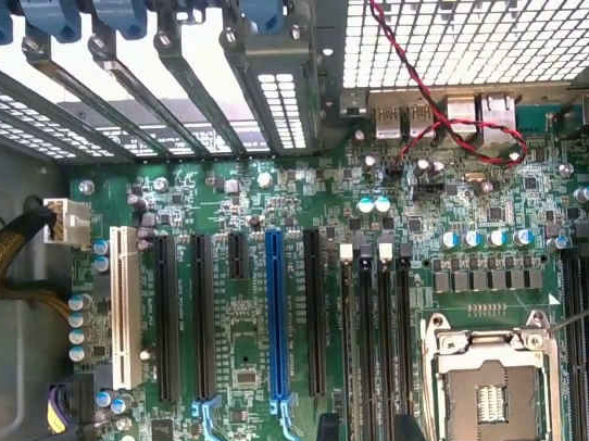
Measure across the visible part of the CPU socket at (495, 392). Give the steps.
True span ~ 7.5 cm
Opposite edges: (424, 396), (558, 389)
Span in the image = sqrt((558 - 424)**2 + (396 - 389)**2) = 134 px
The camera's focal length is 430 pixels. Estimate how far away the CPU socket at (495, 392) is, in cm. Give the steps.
Depth = focal length * true span / span in the image = 430 * 7.5 / 134 = 24.1 cm
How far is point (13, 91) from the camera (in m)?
0.150
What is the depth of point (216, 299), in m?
0.237
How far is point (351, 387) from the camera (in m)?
0.234
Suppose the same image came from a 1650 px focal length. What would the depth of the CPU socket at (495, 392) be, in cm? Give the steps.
Depth = focal length * true span / span in the image = 1650 * 7.5 / 134 = 92.4 cm
